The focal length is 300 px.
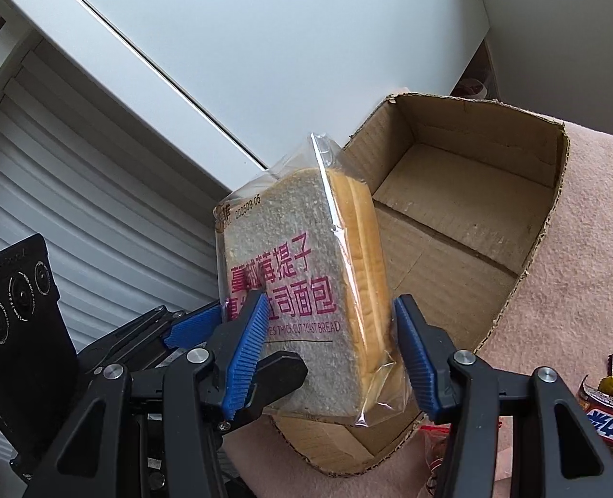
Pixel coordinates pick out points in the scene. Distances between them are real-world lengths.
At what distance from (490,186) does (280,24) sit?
0.25 m

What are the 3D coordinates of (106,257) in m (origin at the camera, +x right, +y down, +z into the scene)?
(-0.281, 0.019, 0.346)

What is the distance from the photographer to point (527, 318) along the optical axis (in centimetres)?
15.2

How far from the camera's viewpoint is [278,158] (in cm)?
29.8

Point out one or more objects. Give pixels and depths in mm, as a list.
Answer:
- box (470,228): 200 mm

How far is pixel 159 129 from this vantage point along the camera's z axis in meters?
0.21

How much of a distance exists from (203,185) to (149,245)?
118 mm

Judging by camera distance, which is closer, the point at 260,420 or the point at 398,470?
the point at 398,470

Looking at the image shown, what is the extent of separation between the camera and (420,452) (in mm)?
153

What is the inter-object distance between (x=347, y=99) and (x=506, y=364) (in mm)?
317

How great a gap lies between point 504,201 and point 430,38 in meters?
0.34

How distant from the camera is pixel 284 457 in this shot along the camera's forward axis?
203 millimetres

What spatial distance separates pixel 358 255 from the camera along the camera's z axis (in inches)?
3.82

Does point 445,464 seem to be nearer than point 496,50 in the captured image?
Yes

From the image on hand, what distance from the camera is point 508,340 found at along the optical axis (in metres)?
0.15

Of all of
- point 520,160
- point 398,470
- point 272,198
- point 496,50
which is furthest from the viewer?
point 496,50

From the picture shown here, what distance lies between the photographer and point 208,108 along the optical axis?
232mm

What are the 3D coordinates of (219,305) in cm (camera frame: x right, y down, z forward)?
(-4.8, 3.2, 15.7)
